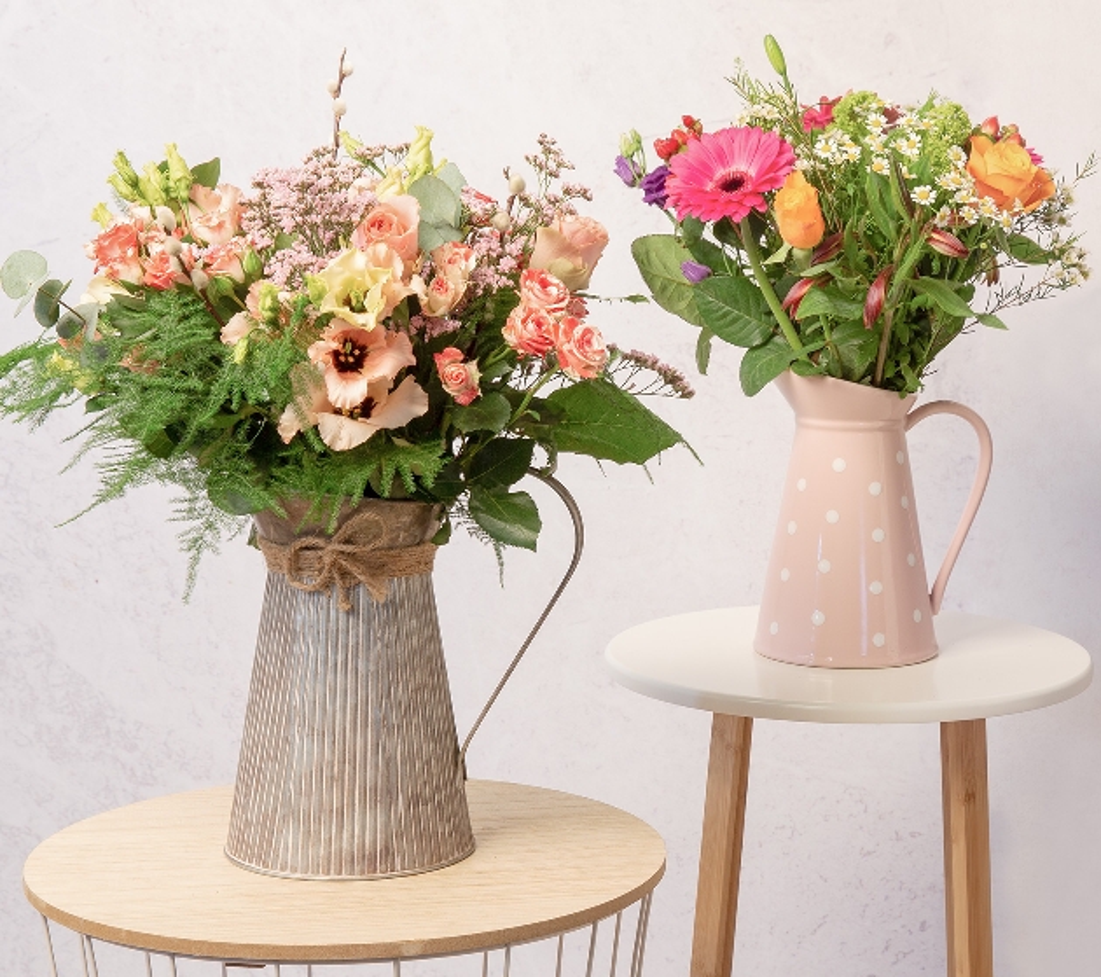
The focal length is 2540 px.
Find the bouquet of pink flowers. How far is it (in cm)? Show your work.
Pixel: (850, 229)
Opposite edges: (637, 240), (1077, 240)
Span in the image = 1077 − 637 = 440 px
Actual span ≈ 31.3 cm
Depth = focal length × actual span ÷ span in the image = 2540 × 31.3 ÷ 440 = 180.7 cm
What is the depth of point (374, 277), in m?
1.54
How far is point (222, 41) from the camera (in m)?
2.44
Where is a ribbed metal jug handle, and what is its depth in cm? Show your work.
Pixel: (547, 609)
Opposite edges: (463, 773), (572, 497)
Span in the image = √((572 − 463)² + (773 − 497)²) = 297 px
Actual span ≈ 20.2 cm
Depth = focal length × actual span ÷ span in the image = 2540 × 20.2 ÷ 297 = 172.8 cm
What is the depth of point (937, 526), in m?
2.35
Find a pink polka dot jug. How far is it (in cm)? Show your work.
Pixel: (855, 530)
Opposite edges: (844, 666), (869, 387)
Span in the image = √((869 − 844)² + (666 − 387)²) = 280 px
Actual span ≈ 20.5 cm
Depth = focal length × actual span ÷ span in the image = 2540 × 20.5 ÷ 280 = 186.0 cm
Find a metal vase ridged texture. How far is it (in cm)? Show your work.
Pixel: (348, 727)
Opposite edges: (345, 878), (362, 504)
Span in the image = √((362 − 345)² + (878 − 504)²) = 374 px
Actual span ≈ 24.4 cm
Depth = focal length × actual span ÷ span in the image = 2540 × 24.4 ÷ 374 = 165.7 cm
